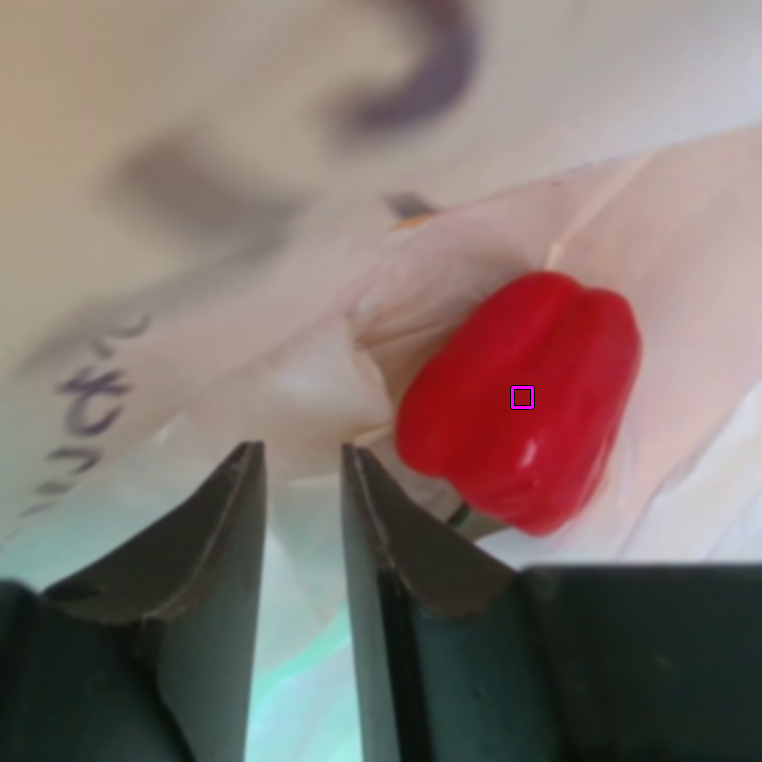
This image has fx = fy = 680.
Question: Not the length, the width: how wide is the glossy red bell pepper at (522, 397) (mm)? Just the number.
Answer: 73

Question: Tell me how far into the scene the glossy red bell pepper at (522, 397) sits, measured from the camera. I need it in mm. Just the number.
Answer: 239

